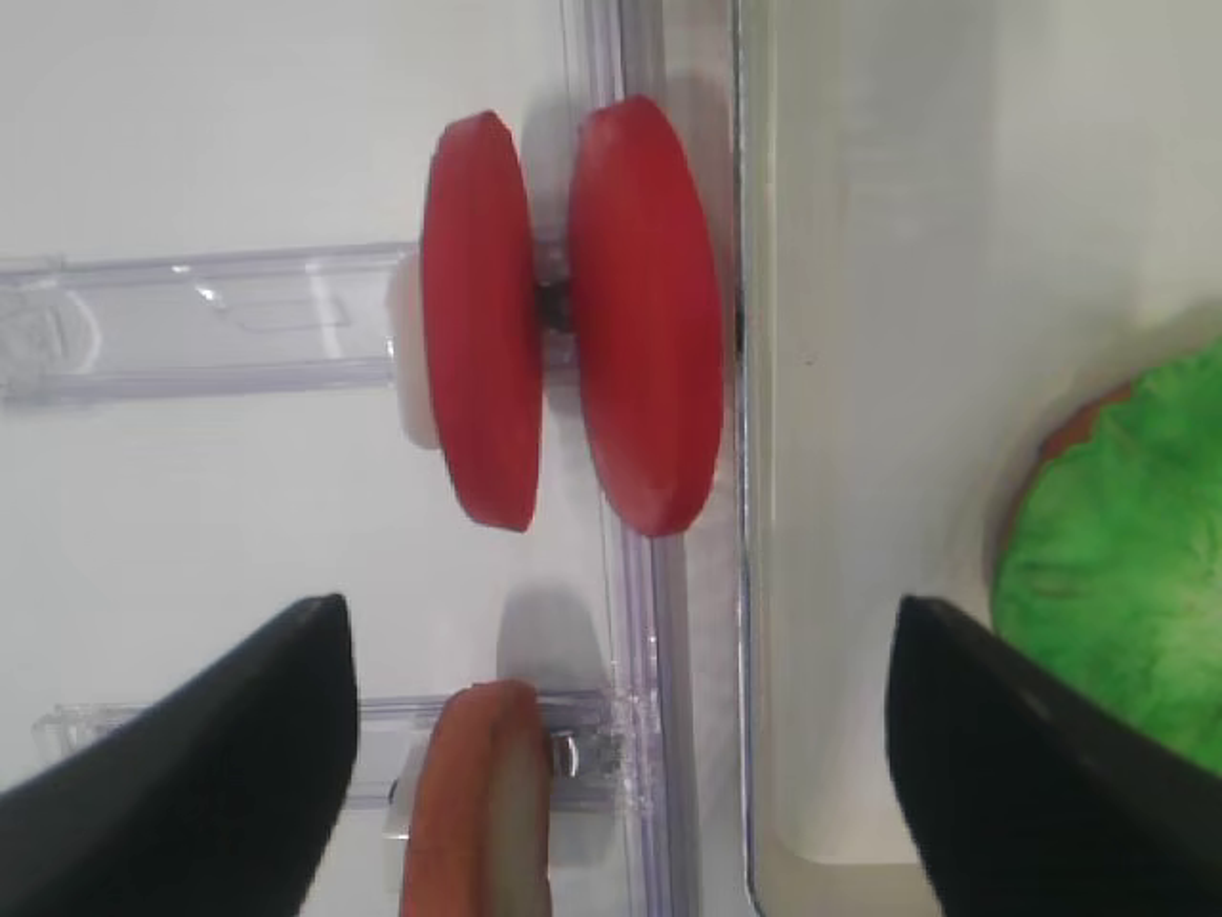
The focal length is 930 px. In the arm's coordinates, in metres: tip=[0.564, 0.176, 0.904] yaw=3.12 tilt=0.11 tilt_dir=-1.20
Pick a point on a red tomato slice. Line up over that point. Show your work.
Red tomato slice: at (478, 249)
Going straight down, the gripper lands at: (628, 487)
Offset right in the picture ≈ -0.025 m
Offset up in the picture ≈ 0.044 m
Picture right, in the arm's axes = (cos(yaw), sin(yaw)) = (cos(3.12), sin(3.12)) = (-1.000, 0.022)
Picture up, in the arm's axes = (-sin(yaw), cos(yaw)) = (-0.022, -1.000)
Move = offset right × picture right + offset up × picture up = -0.025 × (-1.000, 0.022) + 0.044 × (-0.022, -1.000) = (0.024, -0.045) m
Goal = tip + move = (0.564, 0.176) + (0.024, -0.045) = (0.588, 0.131) m
Length of the move = √(0.024² + (-0.045)²) = 0.051 m
Lined up before the move (within 0.02 m)? 0.051 ≥ 0.02, so no
